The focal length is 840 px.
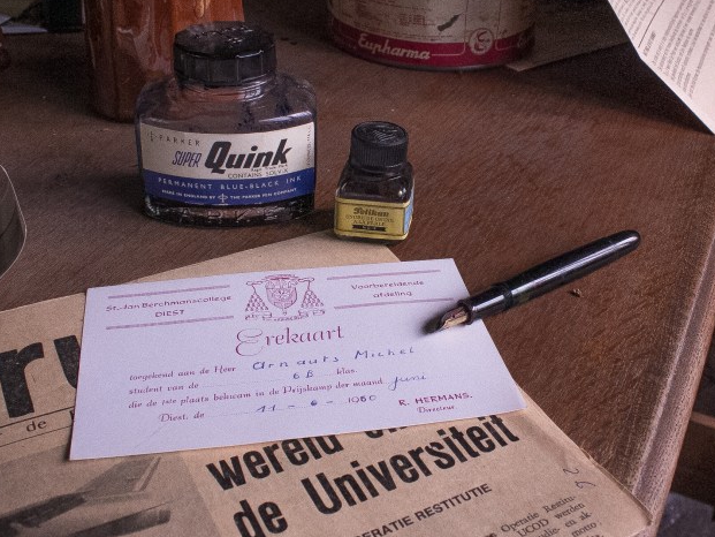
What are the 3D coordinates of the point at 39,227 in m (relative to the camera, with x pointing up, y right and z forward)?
(0.02, -0.18, 0.47)

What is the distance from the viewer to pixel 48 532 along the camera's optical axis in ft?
0.99

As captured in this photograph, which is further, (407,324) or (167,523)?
(407,324)

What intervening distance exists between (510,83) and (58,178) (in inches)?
13.7

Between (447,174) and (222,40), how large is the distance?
0.17 metres

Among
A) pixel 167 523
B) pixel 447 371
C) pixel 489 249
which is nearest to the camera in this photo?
pixel 167 523

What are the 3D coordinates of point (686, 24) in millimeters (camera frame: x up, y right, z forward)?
(194, 263, 659)

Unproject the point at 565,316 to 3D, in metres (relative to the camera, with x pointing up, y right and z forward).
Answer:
(-0.02, 0.10, 0.41)

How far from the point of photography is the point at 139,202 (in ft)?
1.63

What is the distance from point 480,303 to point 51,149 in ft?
1.01

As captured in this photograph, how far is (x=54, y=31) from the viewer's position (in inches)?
28.0

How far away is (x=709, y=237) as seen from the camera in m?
0.48

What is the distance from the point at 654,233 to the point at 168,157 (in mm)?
277

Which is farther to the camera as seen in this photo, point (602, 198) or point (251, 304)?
point (602, 198)

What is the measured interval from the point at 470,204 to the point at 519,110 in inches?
6.0

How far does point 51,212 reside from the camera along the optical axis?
0.48 m

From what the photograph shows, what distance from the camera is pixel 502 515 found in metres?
0.31

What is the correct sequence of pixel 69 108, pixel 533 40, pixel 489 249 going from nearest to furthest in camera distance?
pixel 489 249, pixel 69 108, pixel 533 40

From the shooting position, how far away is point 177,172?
18.0 inches

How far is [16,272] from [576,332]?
283 mm

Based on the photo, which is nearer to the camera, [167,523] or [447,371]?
[167,523]

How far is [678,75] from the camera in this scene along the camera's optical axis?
1.97ft

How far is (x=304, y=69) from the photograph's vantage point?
664 mm
